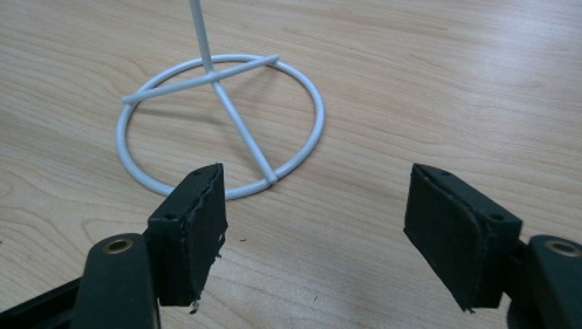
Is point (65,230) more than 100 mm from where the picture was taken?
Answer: yes
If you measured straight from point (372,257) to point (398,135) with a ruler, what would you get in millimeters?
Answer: About 85 mm apart.
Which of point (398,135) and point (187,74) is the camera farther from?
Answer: Point (187,74) sits farther back.
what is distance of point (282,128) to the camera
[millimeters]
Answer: 195 mm from the camera.
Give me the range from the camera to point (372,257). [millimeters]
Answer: The depth is 142 mm.
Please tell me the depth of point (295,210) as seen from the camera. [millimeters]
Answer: It's roughly 158 mm from the lens.
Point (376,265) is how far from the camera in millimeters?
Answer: It's about 140 mm away.
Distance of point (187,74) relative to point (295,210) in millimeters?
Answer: 145 mm
